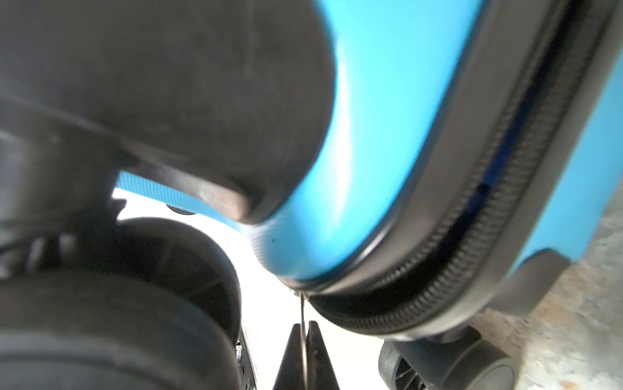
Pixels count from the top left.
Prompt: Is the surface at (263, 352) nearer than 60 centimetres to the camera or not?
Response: Yes.

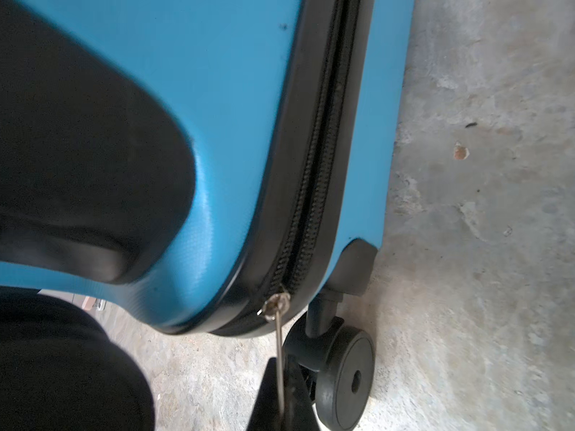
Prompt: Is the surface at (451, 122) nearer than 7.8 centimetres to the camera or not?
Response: No.

